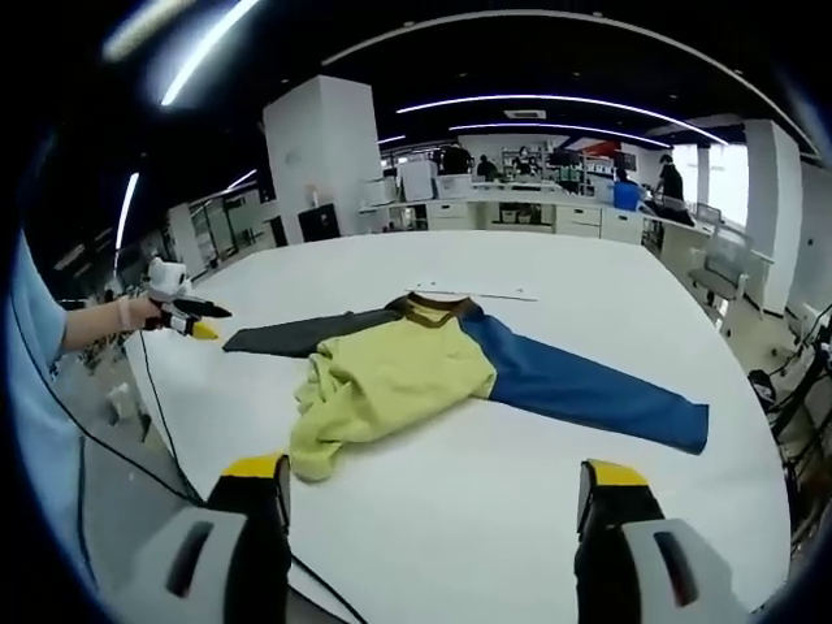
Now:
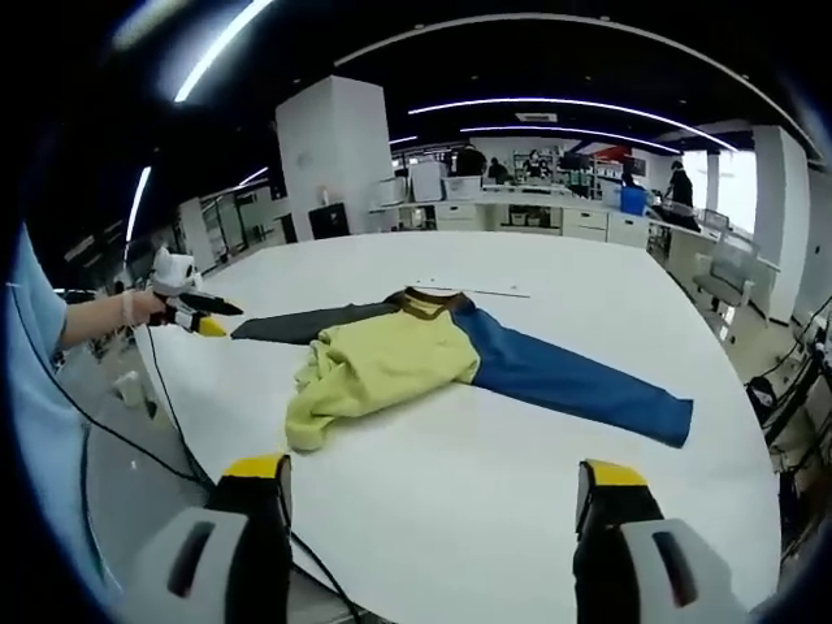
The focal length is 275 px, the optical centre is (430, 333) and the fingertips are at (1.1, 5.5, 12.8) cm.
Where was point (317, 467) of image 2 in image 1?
[325, 495]
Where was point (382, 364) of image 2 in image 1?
[390, 380]
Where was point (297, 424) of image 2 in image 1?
[303, 453]
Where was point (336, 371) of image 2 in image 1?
[341, 391]
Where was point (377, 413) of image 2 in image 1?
[388, 436]
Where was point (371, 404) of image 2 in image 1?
[381, 427]
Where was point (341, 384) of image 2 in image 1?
[348, 405]
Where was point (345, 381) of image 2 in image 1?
[351, 402]
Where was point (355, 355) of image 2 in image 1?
[359, 371]
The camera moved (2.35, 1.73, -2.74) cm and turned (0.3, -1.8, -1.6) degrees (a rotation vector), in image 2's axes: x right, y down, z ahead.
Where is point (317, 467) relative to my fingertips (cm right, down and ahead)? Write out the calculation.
In image 1: (325, 495)
Lens distortion: too large to triangulate
Depth by eye ≈ 26.1 cm
Right of the camera ≈ -12.5 cm
Down from the camera ≈ 14.8 cm
From the fingertips = (right, down, depth) − fingertips = (-12.5, 14.8, 26.1) − (1.1, 5.5, 12.8) = (-13.6, 9.3, 13.3) cm
Would closing now pinch that exact spot? no
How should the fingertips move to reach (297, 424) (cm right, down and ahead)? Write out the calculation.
In image 1: (303, 453)
Lens distortion: too large to triangulate
Depth by eye ≈ 27.7 cm
Right of the camera ≈ -15.3 cm
Down from the camera ≈ 10.4 cm
From the fingertips = (right, down, depth) − fingertips = (-15.3, 10.4, 27.7) − (1.1, 5.5, 12.8) = (-16.4, 4.9, 14.9) cm
Would closing now pinch that exact spot? no
